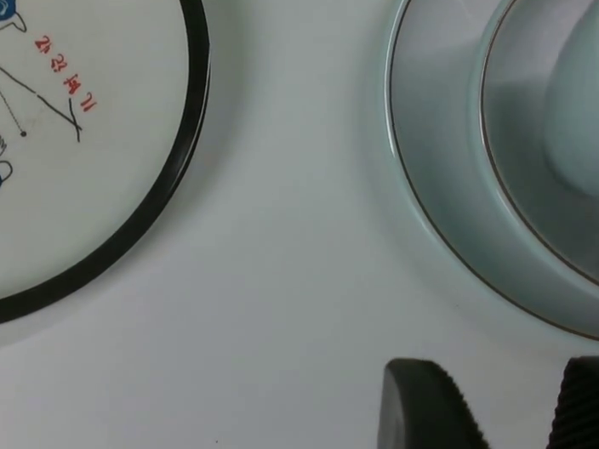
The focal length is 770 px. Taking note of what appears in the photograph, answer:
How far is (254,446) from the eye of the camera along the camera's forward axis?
269 mm

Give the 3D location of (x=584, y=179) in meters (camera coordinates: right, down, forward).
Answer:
(0.095, -0.015, 0.273)

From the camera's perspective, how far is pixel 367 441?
0.276 meters

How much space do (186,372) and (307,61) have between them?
4.98 inches

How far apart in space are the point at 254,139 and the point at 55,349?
10.6 cm

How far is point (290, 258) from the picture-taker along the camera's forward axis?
28.3cm

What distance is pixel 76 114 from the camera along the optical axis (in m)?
0.273

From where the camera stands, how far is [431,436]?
9.7 cm

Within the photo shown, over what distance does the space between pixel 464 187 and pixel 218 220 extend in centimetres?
8.9

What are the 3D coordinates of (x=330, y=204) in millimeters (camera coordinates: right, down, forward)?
(11, -7, 289)

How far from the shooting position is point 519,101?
297 millimetres

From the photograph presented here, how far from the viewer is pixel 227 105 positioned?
290 mm

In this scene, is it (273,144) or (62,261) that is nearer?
(62,261)

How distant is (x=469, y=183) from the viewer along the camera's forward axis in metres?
0.282

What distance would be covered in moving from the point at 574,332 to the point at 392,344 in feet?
0.197

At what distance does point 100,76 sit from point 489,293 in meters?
0.163

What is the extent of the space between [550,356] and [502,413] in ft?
0.090

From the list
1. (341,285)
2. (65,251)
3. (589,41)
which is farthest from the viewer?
(341,285)

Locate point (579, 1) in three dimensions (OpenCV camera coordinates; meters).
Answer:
(0.095, -0.077, 0.279)

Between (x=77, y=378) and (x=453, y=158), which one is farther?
(x=453, y=158)

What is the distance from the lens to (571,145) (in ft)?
0.875

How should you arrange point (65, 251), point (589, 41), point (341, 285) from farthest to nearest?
point (341, 285), point (65, 251), point (589, 41)

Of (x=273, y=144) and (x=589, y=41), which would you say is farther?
(x=273, y=144)
